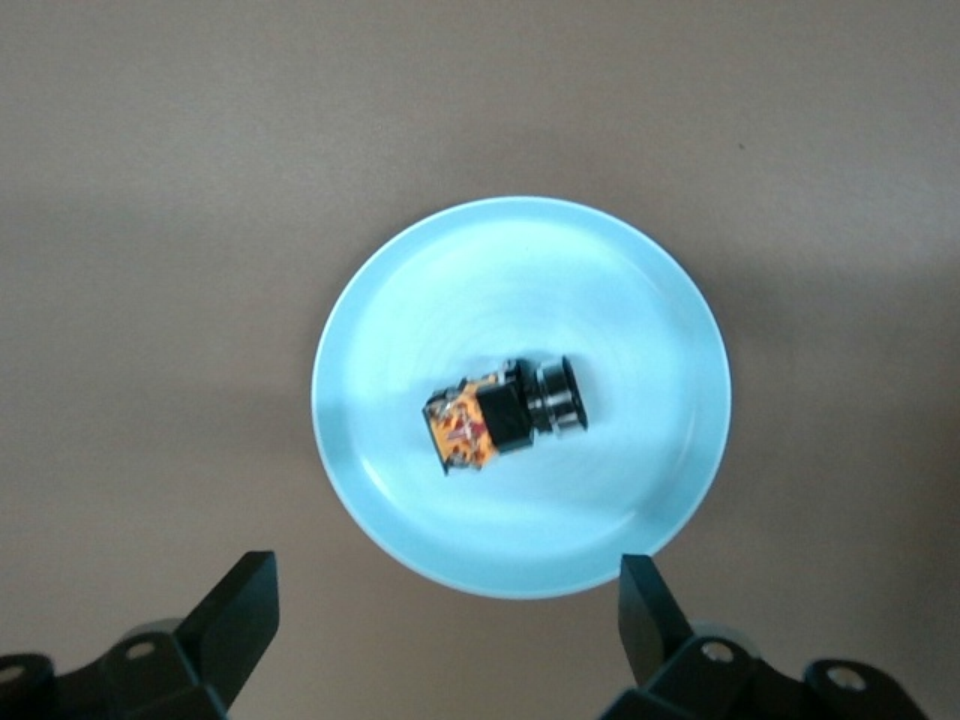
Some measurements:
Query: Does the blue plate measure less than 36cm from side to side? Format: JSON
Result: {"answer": true}
